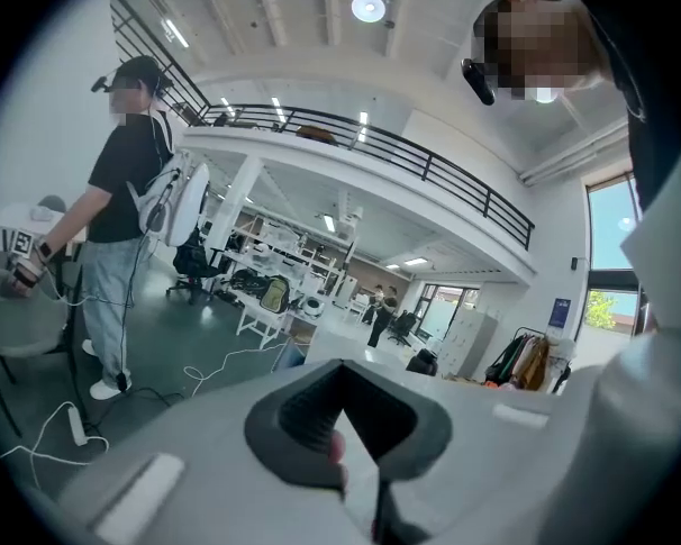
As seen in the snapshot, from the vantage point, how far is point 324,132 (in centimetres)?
250.4

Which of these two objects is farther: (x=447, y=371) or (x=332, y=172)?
(x=447, y=371)

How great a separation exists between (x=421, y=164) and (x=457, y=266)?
2.669m

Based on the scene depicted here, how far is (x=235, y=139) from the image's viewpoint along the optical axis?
2243 millimetres

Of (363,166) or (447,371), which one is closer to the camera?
(363,166)

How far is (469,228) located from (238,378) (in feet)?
10.664

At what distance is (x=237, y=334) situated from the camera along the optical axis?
169.7 cm

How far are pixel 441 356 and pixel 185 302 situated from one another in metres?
4.705

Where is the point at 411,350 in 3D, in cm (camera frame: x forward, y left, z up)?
(451.3, -209.9, -227.1)

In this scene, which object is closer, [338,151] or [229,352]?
[229,352]

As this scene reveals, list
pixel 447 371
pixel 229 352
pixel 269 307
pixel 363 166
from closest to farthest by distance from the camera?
pixel 229 352, pixel 269 307, pixel 363 166, pixel 447 371

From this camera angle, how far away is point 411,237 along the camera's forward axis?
3.620 m

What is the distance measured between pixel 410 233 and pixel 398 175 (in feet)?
5.293

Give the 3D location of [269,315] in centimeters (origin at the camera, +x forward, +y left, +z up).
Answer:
(167.6, 75.0, -44.9)

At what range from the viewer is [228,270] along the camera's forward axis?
2.694m

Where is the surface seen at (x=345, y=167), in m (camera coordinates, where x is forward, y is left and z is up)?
(2.171, -0.074, 1.467)

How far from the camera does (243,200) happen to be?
7.841 ft

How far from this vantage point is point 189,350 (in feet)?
3.620

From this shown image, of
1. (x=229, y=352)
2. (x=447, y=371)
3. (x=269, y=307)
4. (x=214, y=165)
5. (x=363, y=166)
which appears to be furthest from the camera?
(x=214, y=165)

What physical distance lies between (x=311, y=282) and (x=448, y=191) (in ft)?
8.503

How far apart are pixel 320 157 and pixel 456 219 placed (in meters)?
2.140

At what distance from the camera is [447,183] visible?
7.793 ft

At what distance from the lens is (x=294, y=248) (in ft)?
7.692
